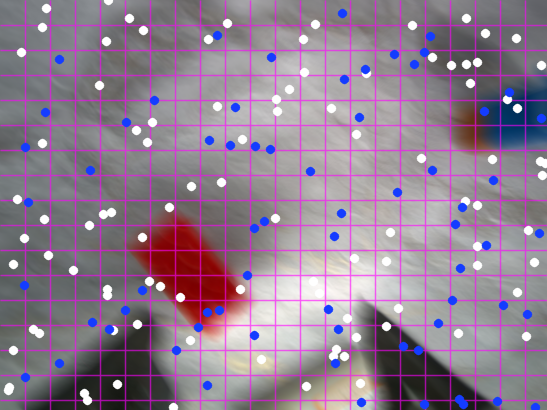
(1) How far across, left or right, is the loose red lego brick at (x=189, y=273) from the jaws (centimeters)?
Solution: That's 4 centimeters to the left.
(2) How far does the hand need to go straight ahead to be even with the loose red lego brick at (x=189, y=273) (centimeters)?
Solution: The loose red lego brick at (x=189, y=273) is 3 centimeters ahead.
